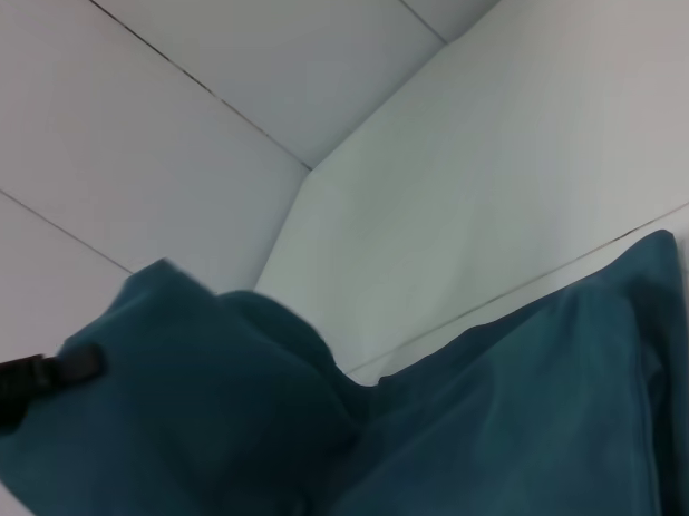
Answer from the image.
**Question:** How far is the spot at [473, 66] to the spot at [378, 30]?
(a) 23.9 centimeters
(b) 16.9 centimeters
**Answer:** (a) 23.9 centimeters

**Question:** Range to the spot at [340, 503]?
(a) 29.0 centimeters
(b) 48.9 centimeters
**Answer:** (b) 48.9 centimeters

**Question:** What is the depth value of the spot at [525, 273]?
(a) 28.6 centimeters
(b) 49.0 centimeters
**Answer:** (b) 49.0 centimeters

**Question:** Work out how far the spot at [599, 60] is from the camera's viewpoint.
(a) 28.8 centimeters
(b) 60.0 centimeters
**Answer:** (b) 60.0 centimeters

**Question:** Camera distance of the spot at [473, 66]?
(a) 164.8 centimeters
(b) 89.5 centimeters
(c) 26.4 centimeters
(d) 48.6 centimeters
**Answer:** (b) 89.5 centimeters

**Question:** How far do you reckon the spot at [317, 256] is from the spot at [340, 503]?
(a) 50.4 centimeters
(b) 28.4 centimeters
**Answer:** (a) 50.4 centimeters

**Question:** 230 centimeters — is the spot at [317, 256] closer than that to the camera?
(a) Yes
(b) No
**Answer:** (a) Yes

